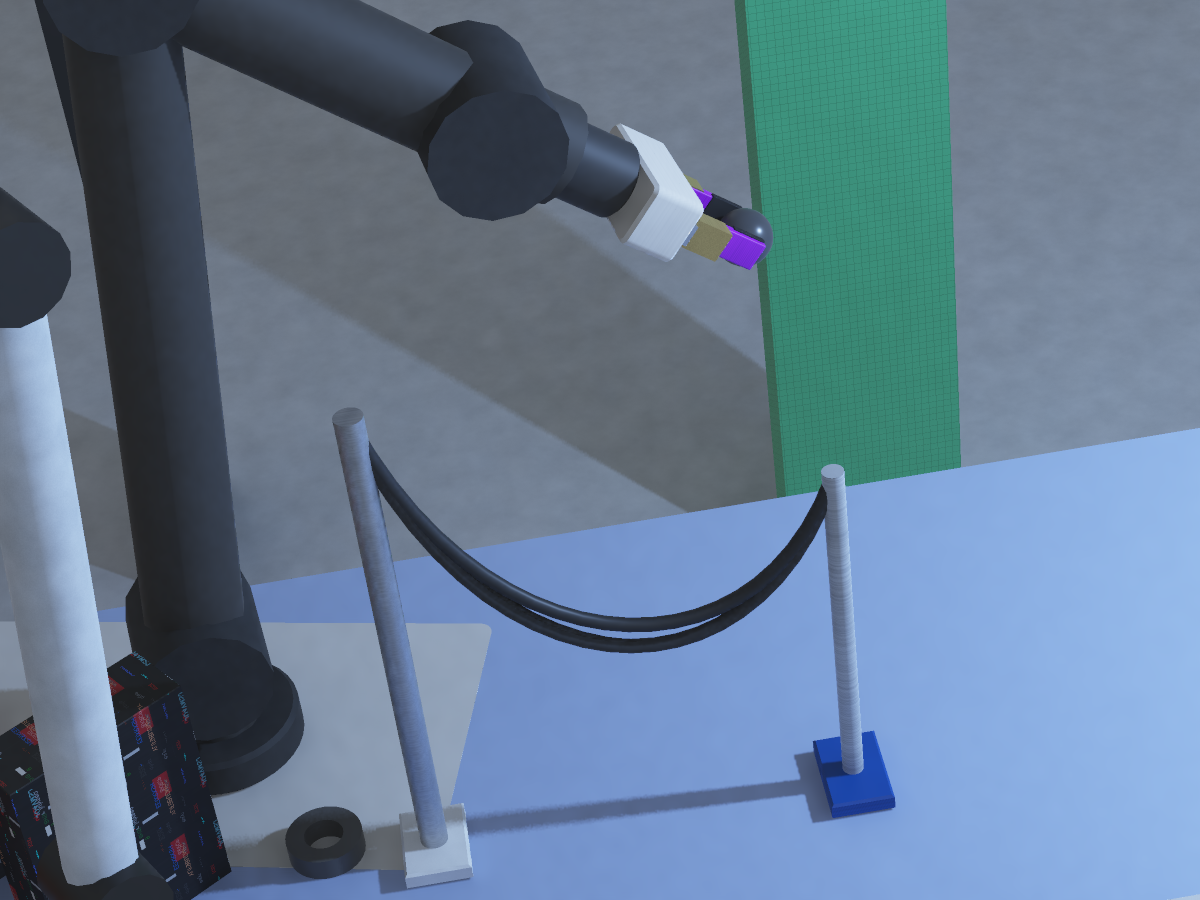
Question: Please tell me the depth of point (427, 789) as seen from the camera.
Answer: 6.8 ft.

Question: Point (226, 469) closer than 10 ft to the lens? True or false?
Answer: True.

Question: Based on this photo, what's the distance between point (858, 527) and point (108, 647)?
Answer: 2.2 ft.

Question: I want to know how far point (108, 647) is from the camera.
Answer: 7.8 ft.

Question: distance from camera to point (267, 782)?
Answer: 7.3 ft.

